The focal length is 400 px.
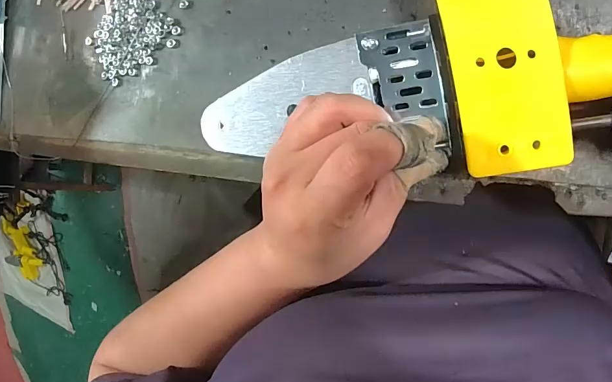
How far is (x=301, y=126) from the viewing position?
19.1cm

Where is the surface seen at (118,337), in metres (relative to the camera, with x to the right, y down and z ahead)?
(-0.159, 0.128, 0.297)

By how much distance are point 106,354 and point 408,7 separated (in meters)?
0.356

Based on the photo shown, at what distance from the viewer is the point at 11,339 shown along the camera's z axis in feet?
6.304

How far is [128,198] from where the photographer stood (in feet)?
4.293

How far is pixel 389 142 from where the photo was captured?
156mm

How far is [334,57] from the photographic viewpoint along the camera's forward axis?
21.9cm

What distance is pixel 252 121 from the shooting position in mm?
247

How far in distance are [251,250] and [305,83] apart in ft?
0.344

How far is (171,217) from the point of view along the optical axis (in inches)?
50.87

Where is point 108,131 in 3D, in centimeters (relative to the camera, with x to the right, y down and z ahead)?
(-16.6, -4.8, 30.3)

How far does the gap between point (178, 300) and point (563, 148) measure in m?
0.269

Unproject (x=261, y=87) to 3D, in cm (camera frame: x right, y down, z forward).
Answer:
(-2.7, -6.3, 23.9)

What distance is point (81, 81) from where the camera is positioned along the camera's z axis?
0.305 meters

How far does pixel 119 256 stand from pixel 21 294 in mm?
916

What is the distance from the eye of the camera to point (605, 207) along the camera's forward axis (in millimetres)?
202
